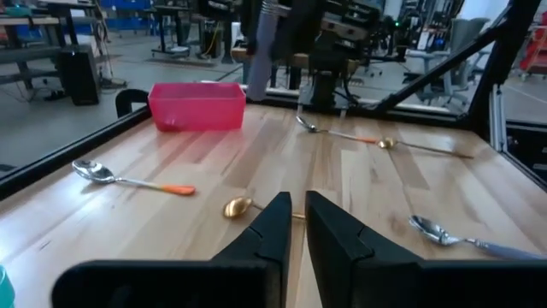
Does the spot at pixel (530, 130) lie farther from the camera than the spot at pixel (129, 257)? yes
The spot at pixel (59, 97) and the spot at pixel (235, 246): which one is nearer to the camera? the spot at pixel (235, 246)
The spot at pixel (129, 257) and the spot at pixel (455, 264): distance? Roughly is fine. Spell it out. thirty centimetres
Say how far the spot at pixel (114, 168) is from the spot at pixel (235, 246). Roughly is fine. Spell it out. forty-two centimetres
